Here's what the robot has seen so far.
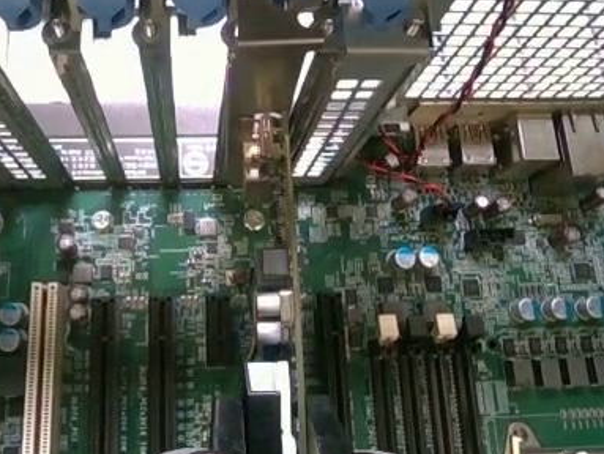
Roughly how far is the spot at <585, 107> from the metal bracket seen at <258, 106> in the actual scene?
14 cm
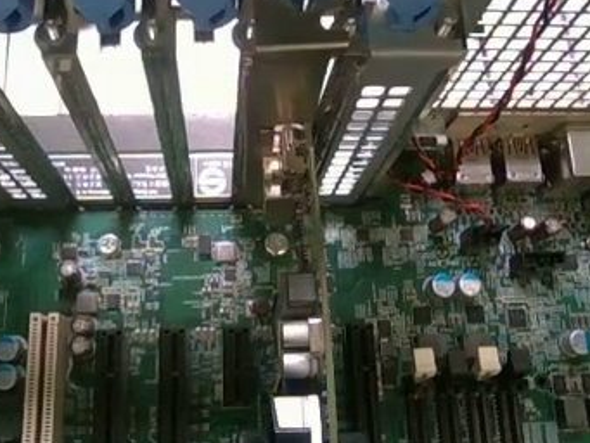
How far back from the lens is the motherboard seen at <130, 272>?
23 cm
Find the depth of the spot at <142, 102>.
16 cm
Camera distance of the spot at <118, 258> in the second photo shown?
23 cm
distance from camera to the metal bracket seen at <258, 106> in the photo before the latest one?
17 cm
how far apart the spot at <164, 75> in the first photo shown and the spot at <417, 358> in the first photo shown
14 cm
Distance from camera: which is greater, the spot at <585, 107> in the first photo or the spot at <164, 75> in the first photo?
The spot at <585, 107> in the first photo
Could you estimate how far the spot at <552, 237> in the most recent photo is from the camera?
25 cm
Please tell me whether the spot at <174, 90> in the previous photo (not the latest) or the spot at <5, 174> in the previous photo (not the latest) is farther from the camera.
The spot at <5, 174> in the previous photo (not the latest)
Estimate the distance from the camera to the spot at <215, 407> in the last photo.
22 cm
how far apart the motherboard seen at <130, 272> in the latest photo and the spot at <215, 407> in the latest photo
5 cm
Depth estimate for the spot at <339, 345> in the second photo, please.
23 cm
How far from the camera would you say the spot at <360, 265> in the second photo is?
24 cm
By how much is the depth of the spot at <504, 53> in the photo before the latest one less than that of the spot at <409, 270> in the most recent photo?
5 cm
